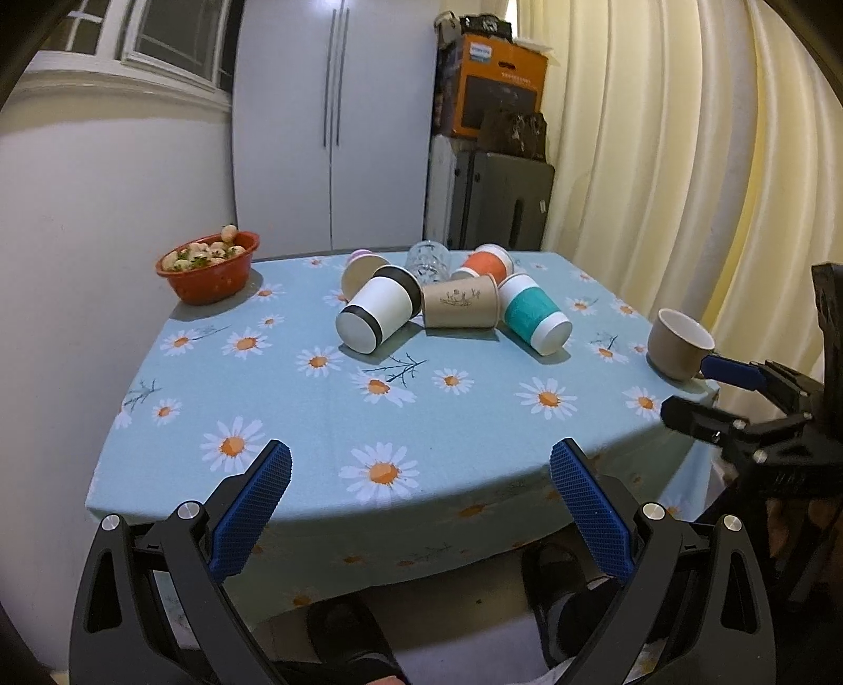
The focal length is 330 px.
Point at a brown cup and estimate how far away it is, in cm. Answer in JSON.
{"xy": [467, 303], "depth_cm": 37.5}
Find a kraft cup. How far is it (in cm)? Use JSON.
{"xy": [680, 343], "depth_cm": 31.9}
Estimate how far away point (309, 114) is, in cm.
118.4
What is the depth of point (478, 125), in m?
1.192
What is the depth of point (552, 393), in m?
0.326
